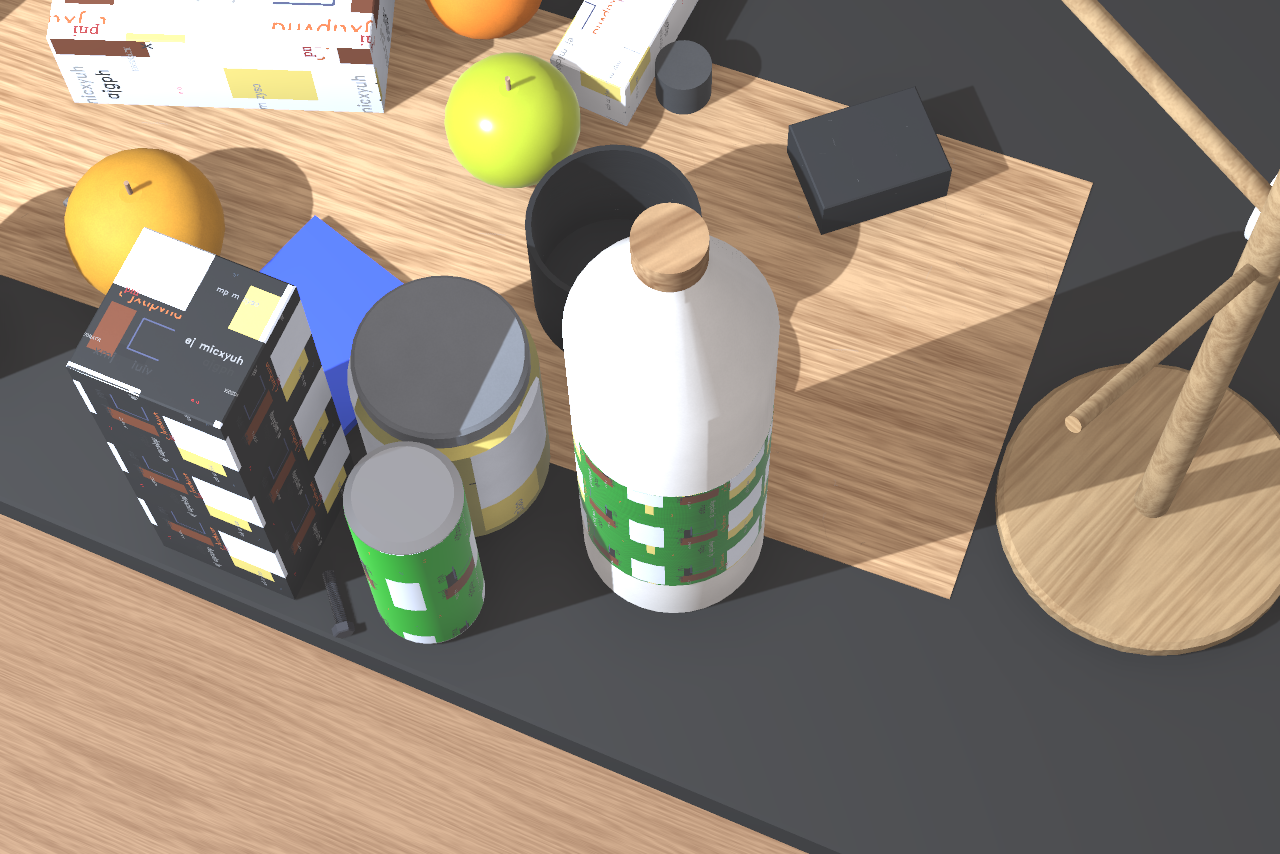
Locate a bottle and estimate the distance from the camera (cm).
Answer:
(672, 410), 101.6 cm

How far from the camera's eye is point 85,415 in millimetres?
1281

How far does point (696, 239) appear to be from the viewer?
0.96 m

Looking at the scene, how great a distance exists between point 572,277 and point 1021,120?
9.83 inches

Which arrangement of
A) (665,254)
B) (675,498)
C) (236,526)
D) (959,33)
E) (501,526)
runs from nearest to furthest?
(665,254) < (675,498) < (236,526) < (501,526) < (959,33)

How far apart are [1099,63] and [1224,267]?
0.432 feet

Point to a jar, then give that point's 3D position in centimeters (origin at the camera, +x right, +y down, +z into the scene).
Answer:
(456,390), at (-8.2, -1.6, 114.5)

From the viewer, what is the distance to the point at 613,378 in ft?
3.33

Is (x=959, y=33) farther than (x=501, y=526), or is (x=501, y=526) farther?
(x=959, y=33)

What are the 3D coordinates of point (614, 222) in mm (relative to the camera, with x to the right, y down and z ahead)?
(-13, -104, 1313)

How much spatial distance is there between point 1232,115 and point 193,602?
105.4cm

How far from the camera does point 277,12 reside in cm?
129.2

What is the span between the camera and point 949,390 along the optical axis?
127.8 cm

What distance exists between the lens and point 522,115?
1272mm

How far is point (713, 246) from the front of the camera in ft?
3.31

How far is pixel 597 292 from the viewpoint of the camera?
1013 mm

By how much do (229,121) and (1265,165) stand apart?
53.8 cm

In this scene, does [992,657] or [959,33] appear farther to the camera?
[959,33]

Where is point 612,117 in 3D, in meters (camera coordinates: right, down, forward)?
(-0.014, -0.161, 1.336)
